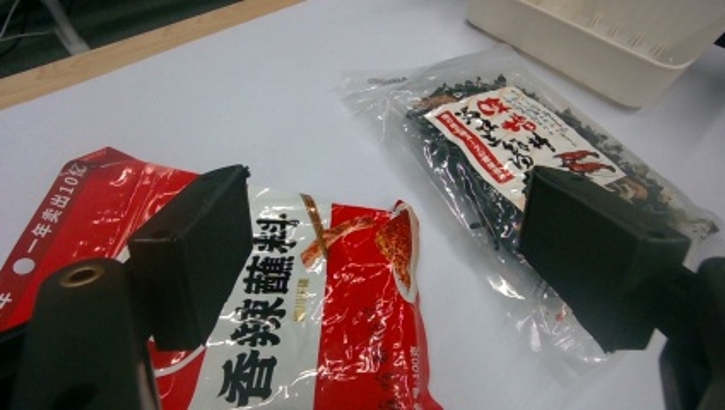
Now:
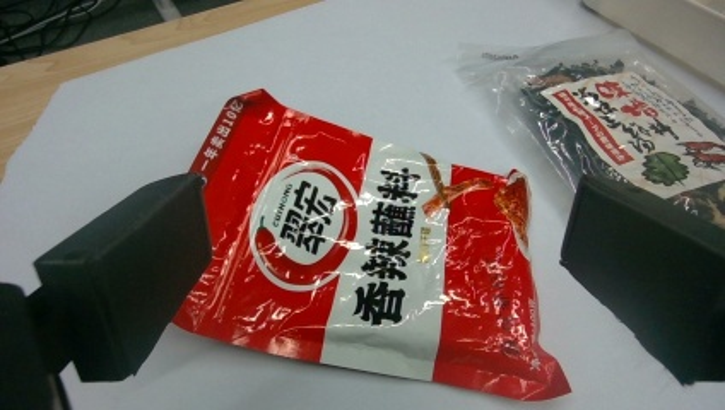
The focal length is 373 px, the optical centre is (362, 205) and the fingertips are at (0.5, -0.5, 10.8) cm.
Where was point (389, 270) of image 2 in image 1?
[261, 335]
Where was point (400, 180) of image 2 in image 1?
[278, 228]
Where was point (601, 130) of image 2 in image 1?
[482, 150]
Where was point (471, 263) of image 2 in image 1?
[349, 316]
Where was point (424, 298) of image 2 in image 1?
[298, 364]
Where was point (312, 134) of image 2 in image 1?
[176, 189]
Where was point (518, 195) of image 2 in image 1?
[400, 231]
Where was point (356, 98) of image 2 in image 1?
[235, 140]
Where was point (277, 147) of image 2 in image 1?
[133, 210]
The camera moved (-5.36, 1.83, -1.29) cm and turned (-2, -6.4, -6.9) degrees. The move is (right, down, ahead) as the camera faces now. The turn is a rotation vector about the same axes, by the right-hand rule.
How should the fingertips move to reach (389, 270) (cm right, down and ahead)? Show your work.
Same point in image 1: (261, 335)
Lens distortion: small
With the camera's turn undone = (261, 335) rotated by (2, 6.4, 6.9) degrees = (292, 307)
Shift in x = 292 - 389 = -97 px
Pixels from centre = 292 - 362 = -70 px
Depth = (focal length * move right - pixels from centre * move ahead) / shift = (373 * (-5.36) - (-70) * (-1.29)) / (-97) = (-1999.28 - 90.3) / (-97) = -2089.58 / (-97) = 21.5 cm
Right of the camera = (x - centre x) * depth / focal length = (389 - 362) * 21.5 / 373 = 1.6 cm
Down from the camera = (y - centre y) * depth / focal length = (270 - 205) * 21.5 / 373 = 3.7 cm
Offset = (right, down, depth) - fingertips = (1.6, 3.7, 21.5) - (0.5, -0.5, 10.8) = (1.1, 4.2, 10.7) cm
If I closed now, would that point be between the fingertips? no
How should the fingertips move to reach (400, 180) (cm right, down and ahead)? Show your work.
Same point in image 1: (278, 228)
Lens distortion: small
With the camera's turn undone = (278, 228) rotated by (2, 6.4, 6.9) degrees = (320, 207)
Shift in x = 320 - 400 = -80 px
Pixels from centre = 320 - 362 = -42 px
Depth = (focal length * move right - pixels from centre * move ahead) / shift = (373 * (-5.36) - (-42) * (-1.29)) / (-80) = (-1999.28 - 54.18) / (-80) = -2053.46 / (-80) = 25.7 cm
Right of the camera = (x - centre x) * depth / focal length = (400 - 362) * 25.7 / 373 = 2.6 cm
Down from the camera = (y - centre y) * depth / focal length = (180 - 205) * 25.7 / 373 = -1.7 cm
Offset = (right, down, depth) - fingertips = (2.6, -1.7, 25.7) - (0.5, -0.5, 10.8) = (2.1, -1.2, 14.9) cm
If I closed now, would that point be between the fingertips? no
